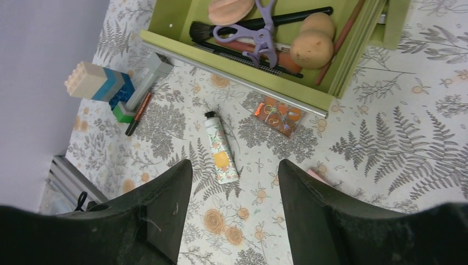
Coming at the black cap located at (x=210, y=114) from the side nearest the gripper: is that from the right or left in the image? right
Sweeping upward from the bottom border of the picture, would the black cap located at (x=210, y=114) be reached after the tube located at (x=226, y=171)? yes
